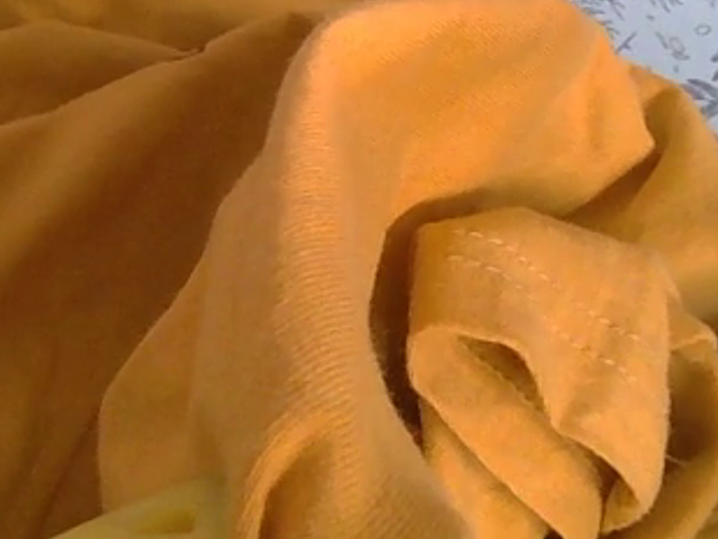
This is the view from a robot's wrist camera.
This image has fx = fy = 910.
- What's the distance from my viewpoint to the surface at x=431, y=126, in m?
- 0.142 m
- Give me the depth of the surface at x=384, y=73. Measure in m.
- 0.123 m
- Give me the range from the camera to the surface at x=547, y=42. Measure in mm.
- 150 mm
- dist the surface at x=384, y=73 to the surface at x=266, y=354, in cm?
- 5.5 cm
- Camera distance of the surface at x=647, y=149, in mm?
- 195 mm
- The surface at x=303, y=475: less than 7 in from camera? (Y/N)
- Y
